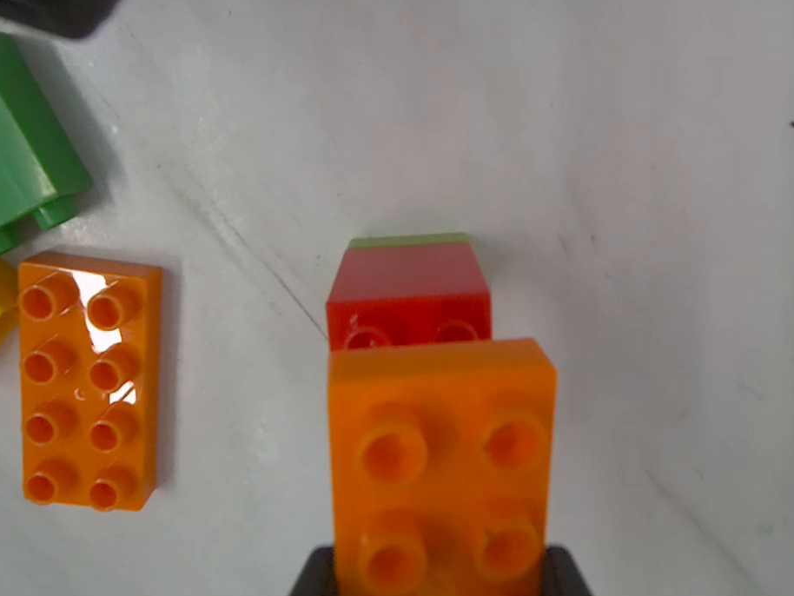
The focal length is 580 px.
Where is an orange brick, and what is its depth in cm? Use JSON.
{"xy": [440, 414], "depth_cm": 7.7}
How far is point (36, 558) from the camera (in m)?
0.172
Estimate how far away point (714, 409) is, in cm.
17.2
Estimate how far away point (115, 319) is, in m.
0.146
